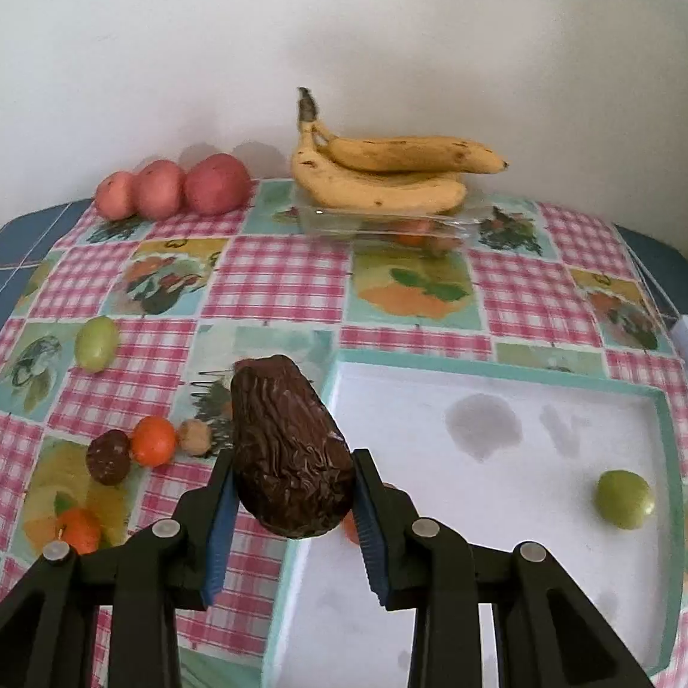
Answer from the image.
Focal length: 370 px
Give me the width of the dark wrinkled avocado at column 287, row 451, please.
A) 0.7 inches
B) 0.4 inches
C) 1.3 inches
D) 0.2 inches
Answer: C
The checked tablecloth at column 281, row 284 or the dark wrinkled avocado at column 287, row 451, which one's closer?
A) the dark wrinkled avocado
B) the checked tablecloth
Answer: A
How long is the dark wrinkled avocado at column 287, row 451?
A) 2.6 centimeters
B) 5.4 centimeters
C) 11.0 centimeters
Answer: B
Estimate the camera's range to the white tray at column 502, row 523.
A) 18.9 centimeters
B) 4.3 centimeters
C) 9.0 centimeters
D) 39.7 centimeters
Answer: A
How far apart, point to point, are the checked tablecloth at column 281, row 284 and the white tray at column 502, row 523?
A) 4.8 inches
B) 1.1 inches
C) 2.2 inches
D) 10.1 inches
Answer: D
